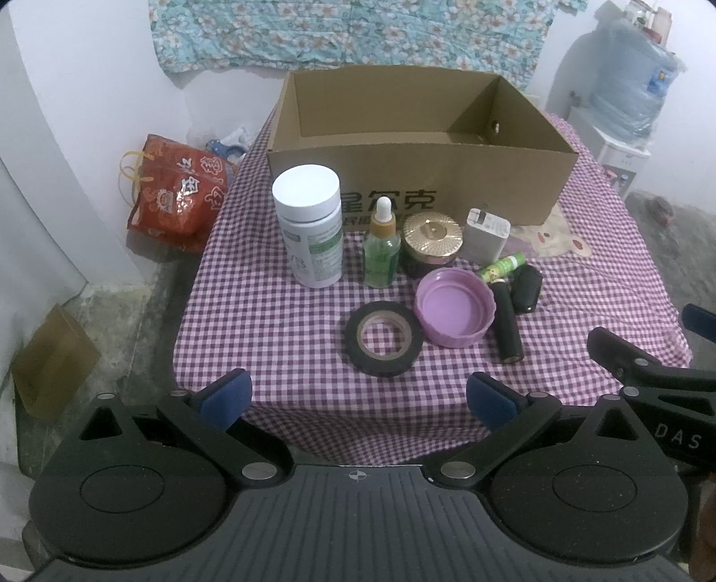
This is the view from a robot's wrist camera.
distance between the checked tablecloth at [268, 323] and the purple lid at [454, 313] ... 0.166 m
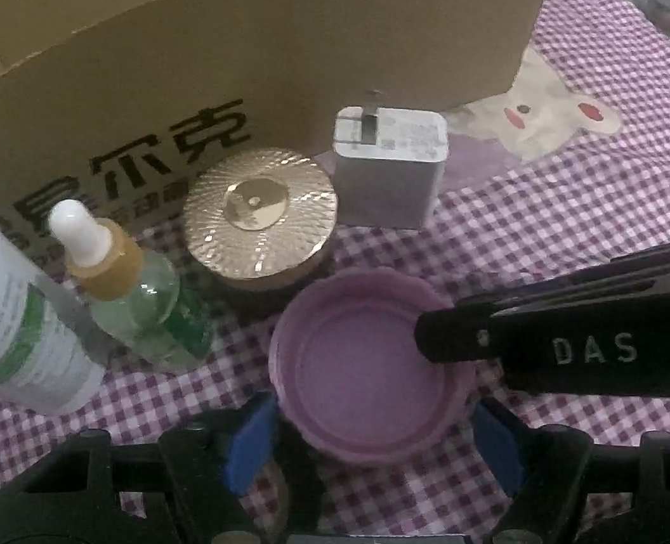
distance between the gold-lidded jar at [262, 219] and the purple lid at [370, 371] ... 0.062 m
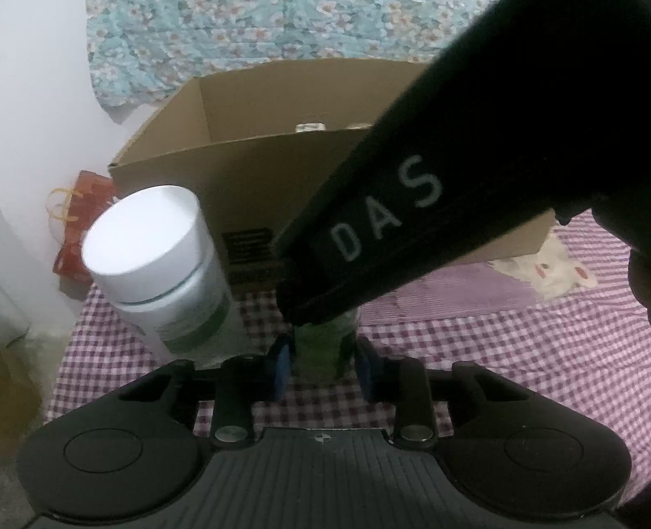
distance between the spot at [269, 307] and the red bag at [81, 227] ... 0.587 m
